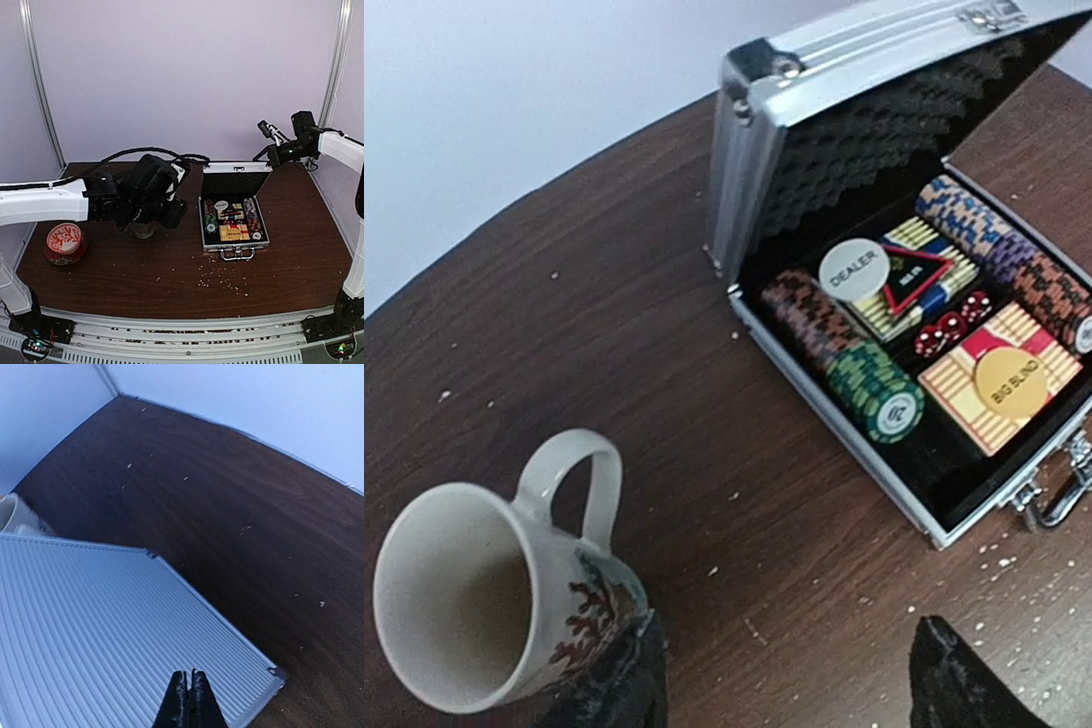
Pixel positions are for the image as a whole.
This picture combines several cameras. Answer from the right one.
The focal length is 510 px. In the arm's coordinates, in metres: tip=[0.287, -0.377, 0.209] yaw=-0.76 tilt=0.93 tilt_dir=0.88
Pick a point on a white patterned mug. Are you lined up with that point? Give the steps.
White patterned mug: pixel (466, 599)
Going straight down, the gripper lands at: (818, 639)
Error right in the image: about -0.175 m
Error up in the image: about 0.004 m
Image right, in the arm's axes = (cos(yaw), sin(yaw)) = (cos(-0.76), sin(-0.76)) = (0.725, -0.689)
Image up, in the arm's axes = (-sin(yaw), cos(yaw)) = (0.689, 0.725)
Move = error right * image right + error up * image up = -0.175 * (0.725, -0.689) + 0.004 * (0.689, 0.725) = (-0.124, 0.123) m
Target = tip + move = (0.287, -0.377) + (-0.124, 0.123) = (0.163, -0.254) m
Distance to move = sqrt((-0.124)^2 + 0.123^2) = 0.175 m
Lined up (within 0.02 m)? 0.175 >= 0.02, so no
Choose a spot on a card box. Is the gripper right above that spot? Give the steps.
Card box: pixel (963, 275)
Going straight down, the gripper lands at: (818, 639)
Error right in the image: about 0.105 m
Error up in the image: about 0.223 m
Image right, in the arm's axes = (cos(yaw), sin(yaw)) = (cos(-0.76), sin(-0.76)) = (0.725, -0.689)
Image up, in the arm's axes = (-sin(yaw), cos(yaw)) = (0.689, 0.725)
Move = error right * image right + error up * image up = 0.105 * (0.725, -0.689) + 0.223 * (0.689, 0.725) = (0.230, 0.089) m
Target = tip + move = (0.287, -0.377) + (0.230, 0.089) = (0.517, -0.288) m
Distance to move = sqrt(0.230^2 + 0.089^2) = 0.247 m
Lined up (within 0.02 m)? 0.247 >= 0.02, so no
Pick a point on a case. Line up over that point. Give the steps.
Case: pixel (951, 478)
Going straight down, the gripper lands at: (818, 639)
Error right in the image: about 0.079 m
Error up in the image: about 0.088 m
Image right, in the arm's axes = (cos(yaw), sin(yaw)) = (cos(-0.76), sin(-0.76)) = (0.725, -0.689)
Image up, in the arm's axes = (-sin(yaw), cos(yaw)) = (0.689, 0.725)
Move = error right * image right + error up * image up = 0.079 * (0.725, -0.689) + 0.088 * (0.689, 0.725) = (0.118, 0.009) m
Target = tip + move = (0.287, -0.377) + (0.118, 0.009) = (0.405, -0.368) m
Distance to move = sqrt(0.118^2 + 0.009^2) = 0.118 m
Lined up before moving (within 0.02 m)? 0.118 >= 0.02, so no
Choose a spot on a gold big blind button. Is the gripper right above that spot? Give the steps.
Gold big blind button: pixel (1015, 381)
Going straight down, the gripper lands at: (818, 639)
Error right in the image: about 0.122 m
Error up in the image: about 0.140 m
Image right, in the arm's axes = (cos(yaw), sin(yaw)) = (cos(-0.76), sin(-0.76)) = (0.725, -0.689)
Image up, in the arm's axes = (-sin(yaw), cos(yaw)) = (0.689, 0.725)
Move = error right * image right + error up * image up = 0.122 * (0.725, -0.689) + 0.140 * (0.689, 0.725) = (0.185, 0.017) m
Target = tip + move = (0.287, -0.377) + (0.185, 0.017) = (0.472, -0.360) m
Distance to move = sqrt(0.185^2 + 0.017^2) = 0.186 m
Lined up (within 0.02 m)? 0.186 >= 0.02, so no
